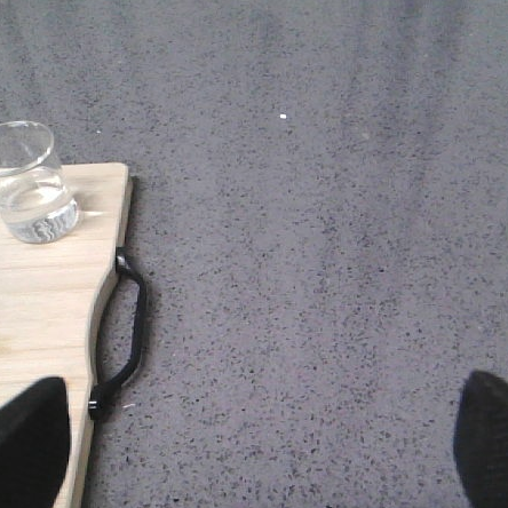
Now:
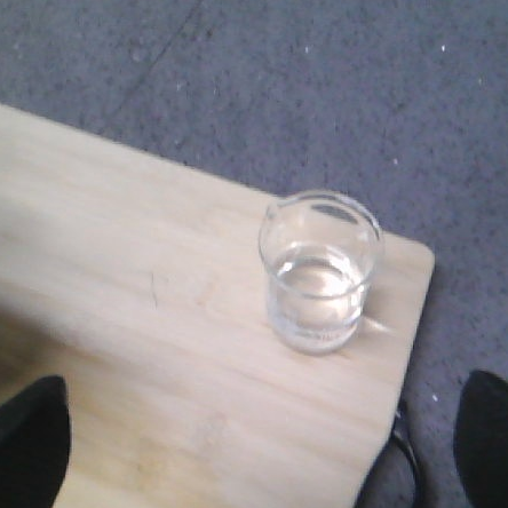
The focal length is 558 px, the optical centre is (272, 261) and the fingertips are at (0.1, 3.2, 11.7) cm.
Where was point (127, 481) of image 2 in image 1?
out of view
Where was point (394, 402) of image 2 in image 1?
[112, 247]
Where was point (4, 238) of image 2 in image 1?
out of view
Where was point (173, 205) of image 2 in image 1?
out of view
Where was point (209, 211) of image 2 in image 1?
out of view
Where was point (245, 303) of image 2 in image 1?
out of view
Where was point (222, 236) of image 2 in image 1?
out of view
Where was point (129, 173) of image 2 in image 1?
out of view
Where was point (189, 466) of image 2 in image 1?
out of view
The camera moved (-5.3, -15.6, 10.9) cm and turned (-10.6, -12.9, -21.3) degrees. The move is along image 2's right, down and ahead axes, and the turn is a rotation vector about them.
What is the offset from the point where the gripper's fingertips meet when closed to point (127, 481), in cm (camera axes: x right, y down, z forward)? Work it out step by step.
In image 1: out of view, so can't triangulate
Depth by eye ≈ 22.6 cm
Right of the camera = (x - centre x) · depth / focal length = (127 - 272) · 22.6 / 558 = -5.9 cm
Down from the camera = (y - centre y) · depth / focal length = (481 - 261) · 22.6 / 558 = 8.9 cm
From the fingertips = (right, down, depth) - fingertips = (-5.9, 8.9, 22.6) - (0.1, 3.2, 11.7) = (-6.0, 5.7, 10.9) cm
Between the fingers? no
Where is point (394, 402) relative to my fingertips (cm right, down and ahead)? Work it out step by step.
In image 1: (112, 247)
Lens distortion: small
With the camera's turn undone = (112, 247) rotated by (10.6, 12.9, 21.3) degrees = (271, 112)
Disparity in y = 112 - 402 = -290 px
Pixels from centre = 112 - 261 = -149 px
Depth = (focal length · move down - pixels from centre · move ahead) / disparity = (558 · (-15.6) - (-149) · 10.9) / (-290) = (-8704.8 - (-1624.1)) / (-290) = -7080.7 / (-290) = 24.4 cm
Right of the camera = (x - centre x) · depth / focal length = (394 - 272) · 24.4 / 558 = 5.3 cm
Down from the camera = (y - centre y) · depth / focal length = (402 - 261) · 24.4 / 558 = 6.2 cm
From the fingertips = (right, down, depth) - fingertips = (5.3, 6.2, 24.4) - (0.1, 3.2, 11.7) = (5.2, 3.0, 12.7) cm
Between the fingers? no
